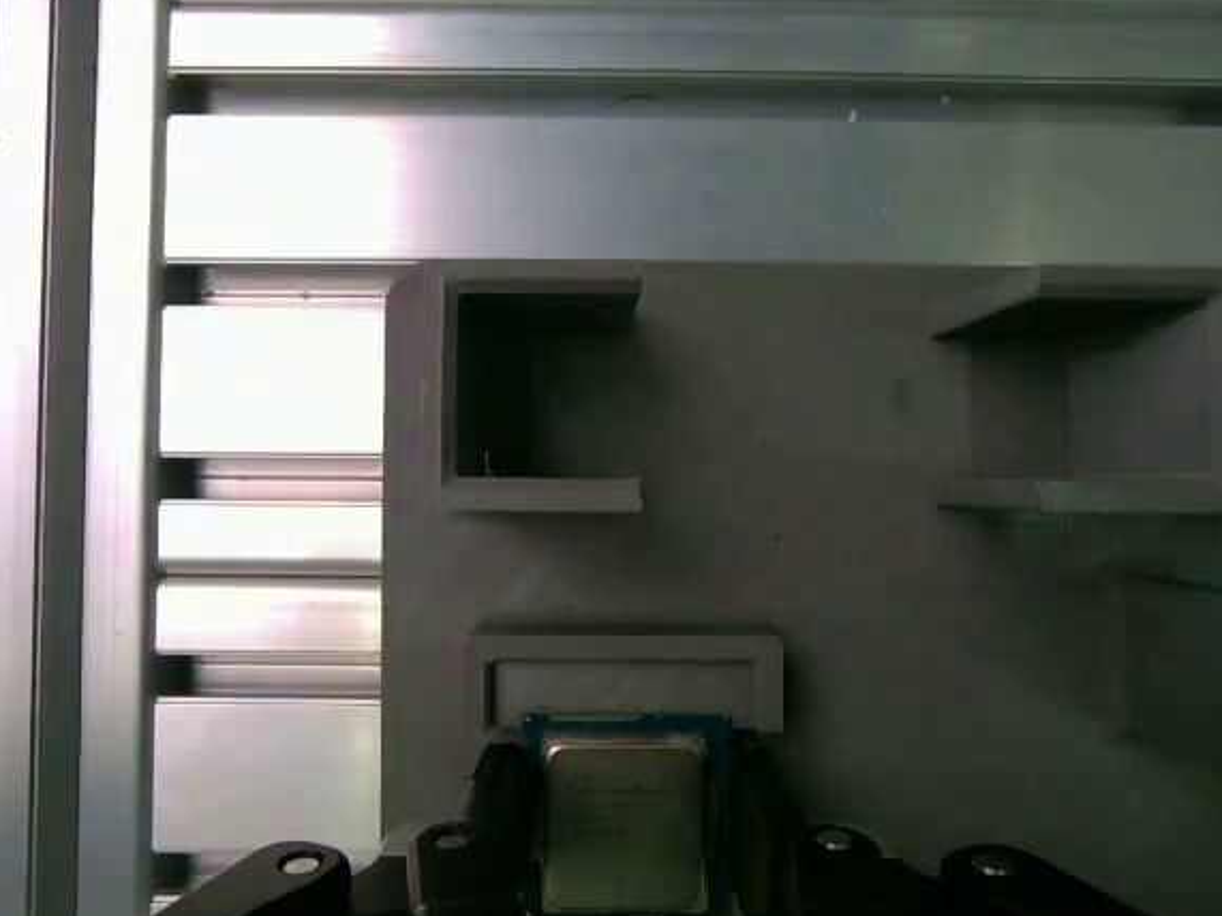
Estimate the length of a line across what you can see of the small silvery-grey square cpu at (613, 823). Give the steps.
Physical size ≈ 2.8 cm
Edge pixels: (544, 823), (703, 823)
Size in the image = 703 − 544 = 159 px
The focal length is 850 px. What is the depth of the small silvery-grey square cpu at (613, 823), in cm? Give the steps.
Distance from the camera = focal length × physical size ÷ size in the image = 850 × 2.8 ÷ 159 = 15.0 cm
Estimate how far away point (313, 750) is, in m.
0.170
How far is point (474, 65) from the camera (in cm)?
17.6
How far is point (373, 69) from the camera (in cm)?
17.6
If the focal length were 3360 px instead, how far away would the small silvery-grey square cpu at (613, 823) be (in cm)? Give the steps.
Distance from the camera = focal length × physical size ÷ size in the image = 3360 × 2.8 ÷ 159 = 59.2 cm
